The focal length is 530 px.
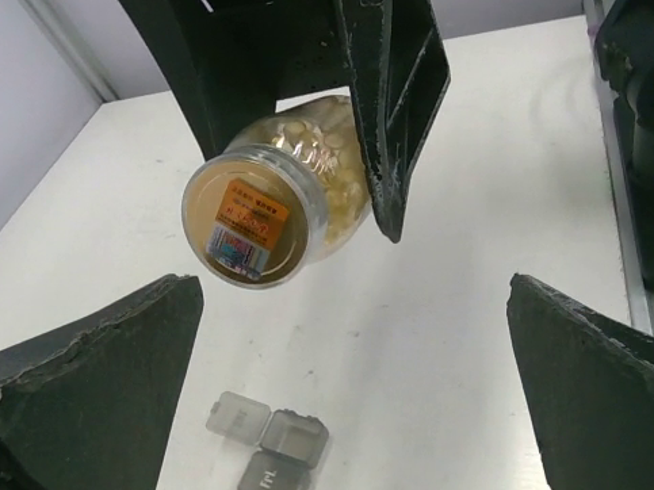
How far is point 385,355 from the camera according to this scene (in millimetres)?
377

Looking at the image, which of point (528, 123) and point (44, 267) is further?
point (44, 267)

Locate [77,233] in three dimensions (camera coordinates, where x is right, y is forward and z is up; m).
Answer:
(-0.286, 0.621, 0.014)

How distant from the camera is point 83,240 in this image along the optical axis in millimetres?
607

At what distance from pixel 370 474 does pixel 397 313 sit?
115 mm

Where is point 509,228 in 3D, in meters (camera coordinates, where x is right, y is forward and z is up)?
(0.143, 0.409, 0.013)

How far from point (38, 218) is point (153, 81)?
0.284m

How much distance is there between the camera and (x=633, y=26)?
0.305 meters

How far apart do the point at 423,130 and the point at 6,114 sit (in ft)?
2.350

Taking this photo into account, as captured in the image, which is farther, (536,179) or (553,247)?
(536,179)

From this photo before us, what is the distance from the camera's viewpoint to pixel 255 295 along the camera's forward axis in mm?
459

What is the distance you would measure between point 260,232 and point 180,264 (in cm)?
39.5

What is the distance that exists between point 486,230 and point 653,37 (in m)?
0.177

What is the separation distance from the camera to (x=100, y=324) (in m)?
0.106

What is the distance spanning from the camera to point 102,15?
756mm

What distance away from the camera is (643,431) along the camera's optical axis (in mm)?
78

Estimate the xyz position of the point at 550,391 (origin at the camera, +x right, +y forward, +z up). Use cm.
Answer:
(4.9, 11.5, -3.2)

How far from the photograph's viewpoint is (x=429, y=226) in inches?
17.29

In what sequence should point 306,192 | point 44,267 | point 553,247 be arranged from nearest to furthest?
point 306,192 < point 553,247 < point 44,267

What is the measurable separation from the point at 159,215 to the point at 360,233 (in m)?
0.247

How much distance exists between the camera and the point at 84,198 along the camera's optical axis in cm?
66.7

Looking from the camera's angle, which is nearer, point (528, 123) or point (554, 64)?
point (528, 123)

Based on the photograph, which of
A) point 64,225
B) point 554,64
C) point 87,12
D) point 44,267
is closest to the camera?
point 554,64
